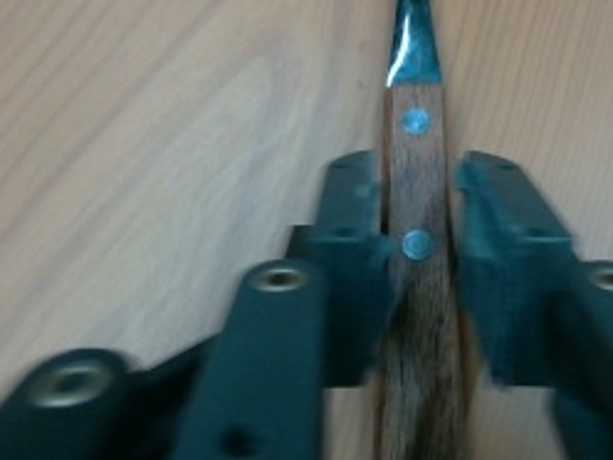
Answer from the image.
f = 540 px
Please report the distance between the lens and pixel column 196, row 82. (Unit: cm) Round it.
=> 14 cm
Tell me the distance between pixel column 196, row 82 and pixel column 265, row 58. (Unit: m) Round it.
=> 0.02 m
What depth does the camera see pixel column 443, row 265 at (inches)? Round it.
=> 4 in
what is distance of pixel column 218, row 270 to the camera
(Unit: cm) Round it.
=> 12 cm
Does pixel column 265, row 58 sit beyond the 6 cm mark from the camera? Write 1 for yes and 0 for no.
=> 1
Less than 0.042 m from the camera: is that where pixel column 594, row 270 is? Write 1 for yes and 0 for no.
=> 0
